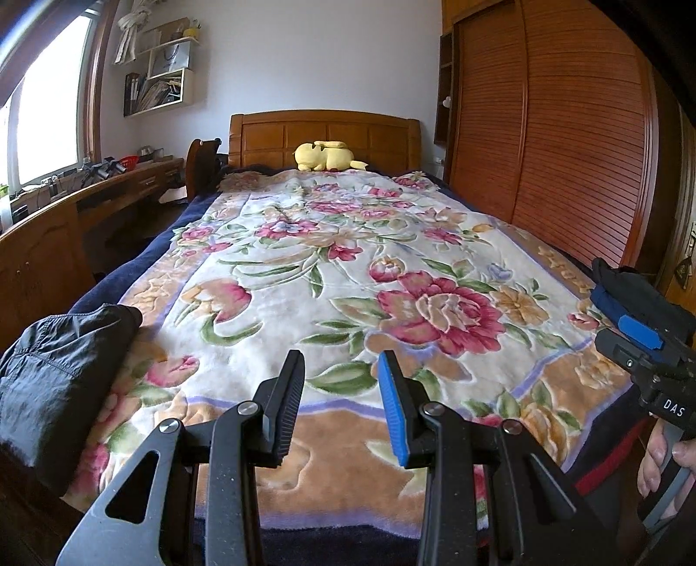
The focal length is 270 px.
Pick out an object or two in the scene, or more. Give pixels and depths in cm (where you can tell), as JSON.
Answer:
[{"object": "slatted wardrobe", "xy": [556, 131]}, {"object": "black folded garment", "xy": [65, 362]}, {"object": "wooden headboard", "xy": [326, 135], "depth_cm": 158.5}, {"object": "floral blanket", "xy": [348, 261], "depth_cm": 63.5}]

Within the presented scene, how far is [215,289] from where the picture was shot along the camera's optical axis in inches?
19.69

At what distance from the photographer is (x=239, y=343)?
1.238 feet

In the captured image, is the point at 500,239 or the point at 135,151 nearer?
the point at 500,239

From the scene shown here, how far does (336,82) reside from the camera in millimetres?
1419

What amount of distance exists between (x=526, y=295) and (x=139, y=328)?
0.825 meters

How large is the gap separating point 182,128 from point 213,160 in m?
0.600

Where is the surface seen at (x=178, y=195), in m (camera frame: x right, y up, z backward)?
(-0.941, 0.571, -1.275)

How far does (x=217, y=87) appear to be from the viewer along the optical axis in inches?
50.85

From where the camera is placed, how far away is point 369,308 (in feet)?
1.579

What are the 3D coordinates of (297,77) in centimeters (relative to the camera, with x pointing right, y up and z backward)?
(-29.4, 146.0, -136.3)

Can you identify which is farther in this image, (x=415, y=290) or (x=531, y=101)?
(x=531, y=101)

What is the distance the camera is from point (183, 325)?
402mm

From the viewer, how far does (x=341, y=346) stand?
0.390 meters

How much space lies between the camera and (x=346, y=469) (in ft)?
0.746

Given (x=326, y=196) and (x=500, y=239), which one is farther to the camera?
(x=326, y=196)

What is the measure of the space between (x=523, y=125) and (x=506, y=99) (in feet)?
0.655

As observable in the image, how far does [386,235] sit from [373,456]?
2.118 ft
